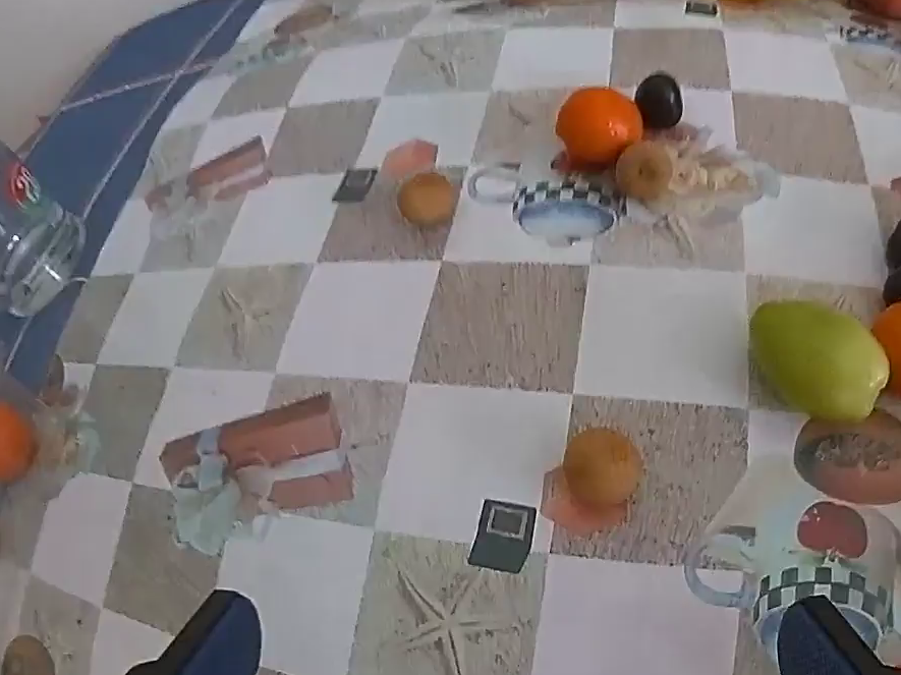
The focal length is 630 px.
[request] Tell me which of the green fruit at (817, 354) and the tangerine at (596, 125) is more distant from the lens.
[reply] the tangerine
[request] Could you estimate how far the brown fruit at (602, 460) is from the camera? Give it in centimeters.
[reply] 20.2 centimeters
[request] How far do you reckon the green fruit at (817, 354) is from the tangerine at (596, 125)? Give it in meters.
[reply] 0.149 meters
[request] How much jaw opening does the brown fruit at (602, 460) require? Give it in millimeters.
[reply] 26 millimeters
